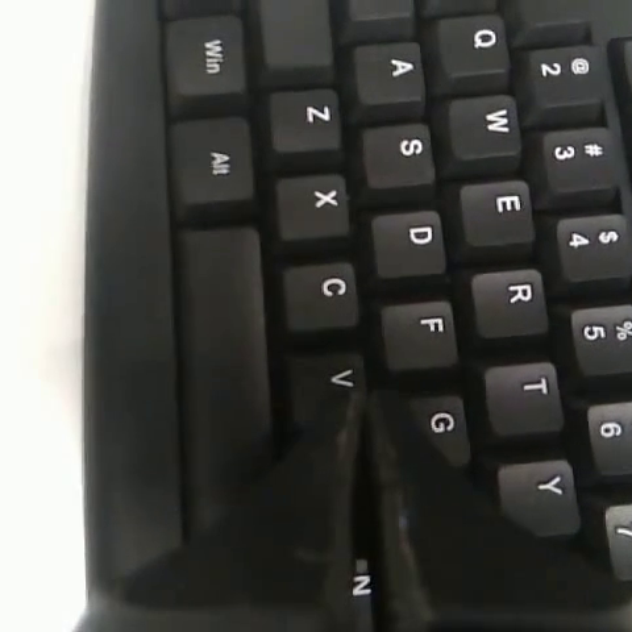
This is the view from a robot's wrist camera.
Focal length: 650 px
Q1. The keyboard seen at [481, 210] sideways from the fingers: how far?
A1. Right 2.5 centimetres

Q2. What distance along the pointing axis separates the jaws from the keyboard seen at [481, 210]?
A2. About 3.0 centimetres

